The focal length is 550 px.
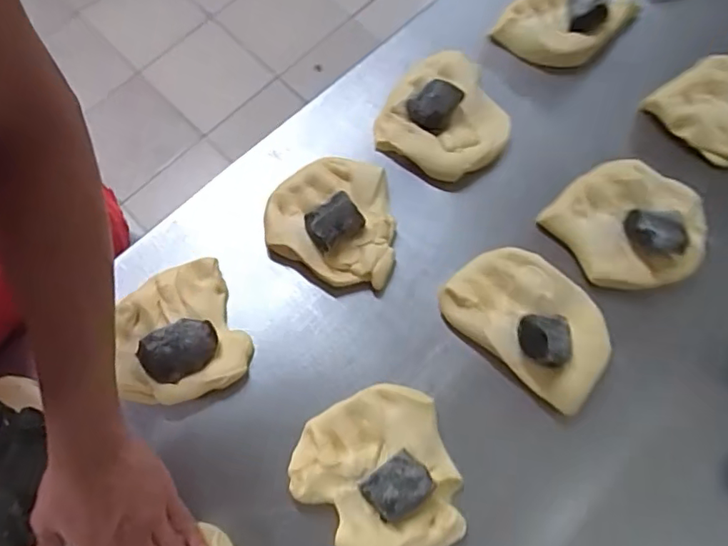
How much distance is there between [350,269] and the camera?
54.2cm

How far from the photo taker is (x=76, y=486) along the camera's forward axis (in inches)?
15.68

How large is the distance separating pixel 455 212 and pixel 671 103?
25.7cm

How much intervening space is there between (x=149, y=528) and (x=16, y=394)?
17.9 cm

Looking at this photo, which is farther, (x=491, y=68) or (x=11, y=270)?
(x=491, y=68)

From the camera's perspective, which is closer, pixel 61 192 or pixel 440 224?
pixel 61 192

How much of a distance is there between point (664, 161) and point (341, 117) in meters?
0.36

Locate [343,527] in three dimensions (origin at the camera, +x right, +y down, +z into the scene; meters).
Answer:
(-0.018, 0.215, 0.465)

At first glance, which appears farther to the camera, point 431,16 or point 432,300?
point 431,16

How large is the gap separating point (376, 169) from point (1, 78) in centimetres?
35.7

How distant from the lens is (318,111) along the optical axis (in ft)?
2.02

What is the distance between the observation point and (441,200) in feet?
1.95

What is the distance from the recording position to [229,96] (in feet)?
5.13

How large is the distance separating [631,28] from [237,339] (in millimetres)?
584

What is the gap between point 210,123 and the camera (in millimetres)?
1536

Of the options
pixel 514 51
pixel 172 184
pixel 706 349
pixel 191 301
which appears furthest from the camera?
pixel 172 184

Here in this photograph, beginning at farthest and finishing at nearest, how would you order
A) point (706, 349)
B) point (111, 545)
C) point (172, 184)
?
point (172, 184) → point (706, 349) → point (111, 545)

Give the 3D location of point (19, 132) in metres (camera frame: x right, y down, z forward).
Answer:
(-0.196, -0.080, 0.297)

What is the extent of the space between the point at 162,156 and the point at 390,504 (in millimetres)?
1283

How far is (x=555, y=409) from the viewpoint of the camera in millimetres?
524

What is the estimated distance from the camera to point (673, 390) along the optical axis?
56.7 cm

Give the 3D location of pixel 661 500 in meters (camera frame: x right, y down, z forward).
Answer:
(0.285, 0.220, 0.559)

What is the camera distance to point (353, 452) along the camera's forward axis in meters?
0.49
